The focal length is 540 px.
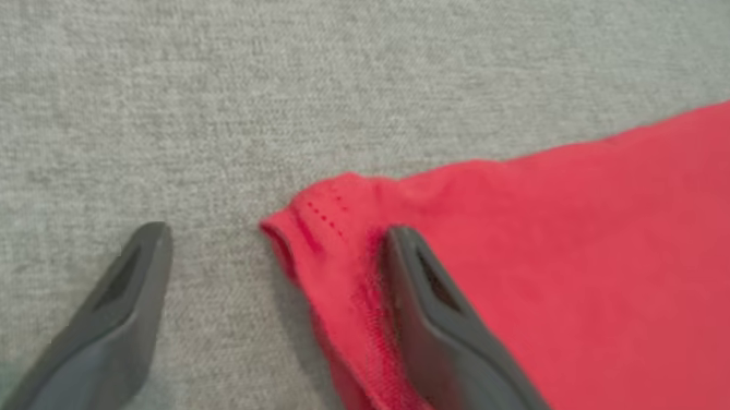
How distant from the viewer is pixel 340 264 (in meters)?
0.103

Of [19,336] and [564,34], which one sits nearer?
[19,336]

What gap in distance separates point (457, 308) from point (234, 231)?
0.138 ft

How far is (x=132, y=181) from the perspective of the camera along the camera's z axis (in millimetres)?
93

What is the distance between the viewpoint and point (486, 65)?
14.9 centimetres

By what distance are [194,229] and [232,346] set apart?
0.022 meters

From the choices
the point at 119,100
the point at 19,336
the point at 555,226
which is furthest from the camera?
the point at 555,226

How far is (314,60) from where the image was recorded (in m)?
0.122

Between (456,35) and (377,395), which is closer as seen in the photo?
(377,395)

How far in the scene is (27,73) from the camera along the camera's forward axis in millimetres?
89

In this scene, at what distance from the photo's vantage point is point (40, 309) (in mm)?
78

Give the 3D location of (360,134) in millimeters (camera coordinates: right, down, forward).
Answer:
(-1, -16, 121)

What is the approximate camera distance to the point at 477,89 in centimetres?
14.5

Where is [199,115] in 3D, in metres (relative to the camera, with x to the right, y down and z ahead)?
(-0.033, -0.018, 0.104)

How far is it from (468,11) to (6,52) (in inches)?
4.63

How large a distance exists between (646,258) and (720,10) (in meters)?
0.137

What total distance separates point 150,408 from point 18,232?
0.121 ft

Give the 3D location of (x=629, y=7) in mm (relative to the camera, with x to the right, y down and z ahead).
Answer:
(87, -66, 197)

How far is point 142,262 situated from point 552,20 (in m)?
0.143

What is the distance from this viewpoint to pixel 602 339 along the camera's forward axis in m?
0.132

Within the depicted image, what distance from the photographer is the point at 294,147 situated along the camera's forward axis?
0.112m

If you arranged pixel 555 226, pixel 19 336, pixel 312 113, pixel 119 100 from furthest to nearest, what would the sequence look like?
pixel 555 226, pixel 312 113, pixel 119 100, pixel 19 336

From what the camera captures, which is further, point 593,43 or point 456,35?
point 593,43
